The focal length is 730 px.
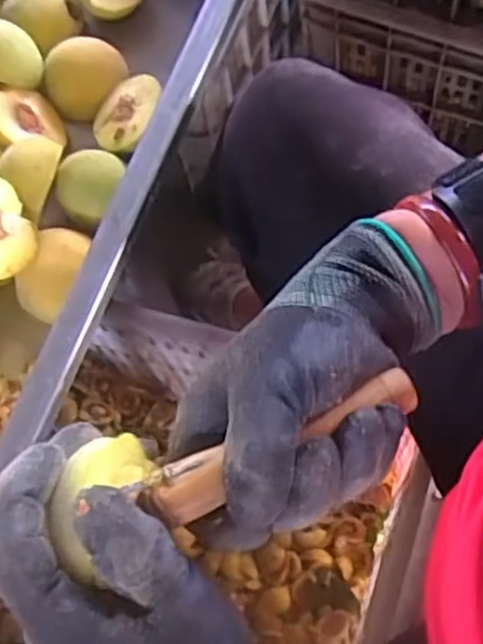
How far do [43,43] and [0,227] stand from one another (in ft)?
0.654

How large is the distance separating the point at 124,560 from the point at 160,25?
55.2cm

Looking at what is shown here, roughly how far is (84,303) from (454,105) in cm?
54.4

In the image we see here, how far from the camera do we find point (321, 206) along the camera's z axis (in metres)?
0.484

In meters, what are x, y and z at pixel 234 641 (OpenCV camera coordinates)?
(-0.002, 0.123, 0.272)

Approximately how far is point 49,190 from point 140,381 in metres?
0.326

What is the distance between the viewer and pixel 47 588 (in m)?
0.253

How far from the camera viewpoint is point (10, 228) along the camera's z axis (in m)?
0.511

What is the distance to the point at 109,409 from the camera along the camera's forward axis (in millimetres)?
805

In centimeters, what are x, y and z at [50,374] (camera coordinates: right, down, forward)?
(-11.6, 3.5, 47.1)

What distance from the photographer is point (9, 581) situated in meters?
0.249

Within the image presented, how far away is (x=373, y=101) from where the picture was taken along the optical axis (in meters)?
0.483

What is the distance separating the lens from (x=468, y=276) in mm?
323

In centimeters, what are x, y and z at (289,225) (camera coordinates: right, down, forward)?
(3.5, -6.4, 50.7)

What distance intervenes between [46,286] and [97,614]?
317 mm

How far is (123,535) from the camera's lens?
0.821 ft

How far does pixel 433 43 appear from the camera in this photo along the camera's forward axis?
2.529ft
